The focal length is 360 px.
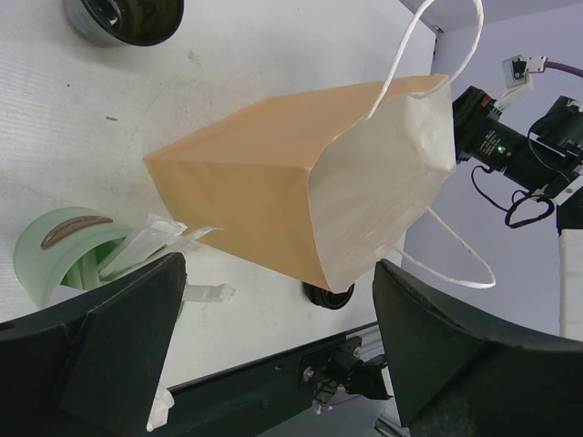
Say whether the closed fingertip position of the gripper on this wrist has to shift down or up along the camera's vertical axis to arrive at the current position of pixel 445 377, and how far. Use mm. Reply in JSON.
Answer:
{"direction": "down", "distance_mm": 17}

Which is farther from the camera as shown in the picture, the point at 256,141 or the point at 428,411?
the point at 256,141

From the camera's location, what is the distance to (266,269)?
0.586 meters

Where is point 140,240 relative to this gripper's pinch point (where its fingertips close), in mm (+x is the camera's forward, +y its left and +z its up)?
(94, 96, 5)

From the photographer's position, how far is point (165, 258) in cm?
13.5

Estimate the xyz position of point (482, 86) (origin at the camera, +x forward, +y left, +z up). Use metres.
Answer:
(0.832, -0.452, 0.318)

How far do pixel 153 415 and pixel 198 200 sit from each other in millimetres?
194

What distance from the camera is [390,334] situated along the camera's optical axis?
121mm

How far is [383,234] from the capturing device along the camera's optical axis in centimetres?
33.8

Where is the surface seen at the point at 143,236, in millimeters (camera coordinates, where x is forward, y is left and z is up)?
(234, 96, -9)

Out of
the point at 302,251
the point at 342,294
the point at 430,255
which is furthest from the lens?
the point at 430,255

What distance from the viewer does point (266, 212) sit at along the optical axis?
28.1 cm

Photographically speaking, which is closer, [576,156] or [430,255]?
[576,156]

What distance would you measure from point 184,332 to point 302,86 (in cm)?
41.8

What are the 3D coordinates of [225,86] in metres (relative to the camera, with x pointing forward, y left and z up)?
(0.480, 0.086, 0.184)

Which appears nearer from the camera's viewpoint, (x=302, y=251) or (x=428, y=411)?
(x=428, y=411)

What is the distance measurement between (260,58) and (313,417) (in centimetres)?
69.4

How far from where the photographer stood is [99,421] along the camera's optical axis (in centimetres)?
8.5

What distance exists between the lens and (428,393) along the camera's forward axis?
88 millimetres

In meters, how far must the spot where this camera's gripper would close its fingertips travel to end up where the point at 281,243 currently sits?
0.138

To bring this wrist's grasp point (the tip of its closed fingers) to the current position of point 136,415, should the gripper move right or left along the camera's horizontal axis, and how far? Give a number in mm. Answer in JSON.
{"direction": "left", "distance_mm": 40}

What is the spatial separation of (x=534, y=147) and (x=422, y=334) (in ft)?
1.561

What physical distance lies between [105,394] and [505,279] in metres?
0.886

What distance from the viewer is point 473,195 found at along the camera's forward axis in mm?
843

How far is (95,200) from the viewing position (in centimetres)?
39.1

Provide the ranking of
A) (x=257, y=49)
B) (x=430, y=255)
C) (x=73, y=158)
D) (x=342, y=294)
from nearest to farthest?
(x=73, y=158), (x=257, y=49), (x=342, y=294), (x=430, y=255)

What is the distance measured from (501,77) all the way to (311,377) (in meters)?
0.778
